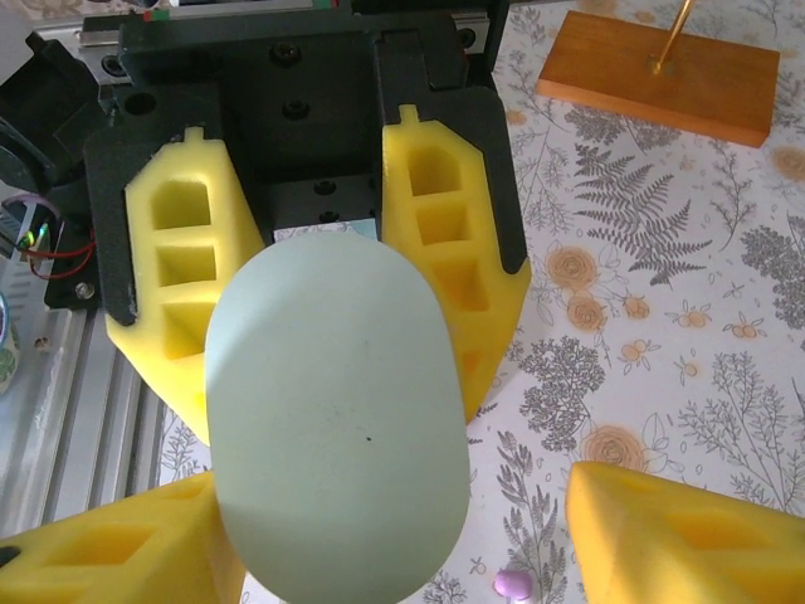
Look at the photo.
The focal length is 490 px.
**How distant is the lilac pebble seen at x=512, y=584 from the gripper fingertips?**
23.5 centimetres from the fingertips.

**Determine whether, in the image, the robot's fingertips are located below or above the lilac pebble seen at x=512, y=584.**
The robot's fingertips appear above the lilac pebble seen at x=512, y=584 in the image.

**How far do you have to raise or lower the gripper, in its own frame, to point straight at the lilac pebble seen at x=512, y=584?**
Go 19.5 centimetres down.

